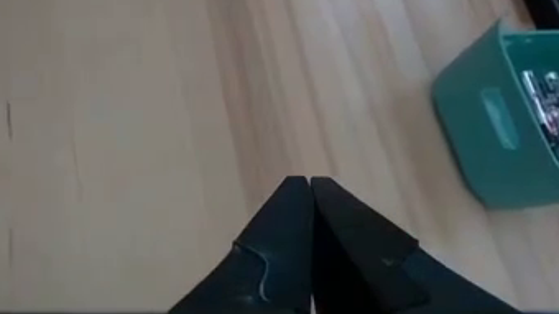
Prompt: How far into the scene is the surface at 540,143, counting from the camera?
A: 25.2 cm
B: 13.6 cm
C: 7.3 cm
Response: A

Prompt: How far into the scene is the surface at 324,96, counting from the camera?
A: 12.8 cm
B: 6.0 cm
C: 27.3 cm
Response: C

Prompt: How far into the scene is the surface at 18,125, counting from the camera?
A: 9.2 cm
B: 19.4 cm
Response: B

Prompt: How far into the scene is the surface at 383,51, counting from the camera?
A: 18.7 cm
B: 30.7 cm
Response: B

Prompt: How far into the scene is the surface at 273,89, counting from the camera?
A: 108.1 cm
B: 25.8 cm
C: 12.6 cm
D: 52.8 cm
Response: B

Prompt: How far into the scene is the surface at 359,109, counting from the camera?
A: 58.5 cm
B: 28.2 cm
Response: B

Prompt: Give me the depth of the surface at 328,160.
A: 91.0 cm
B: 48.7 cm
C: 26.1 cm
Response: C

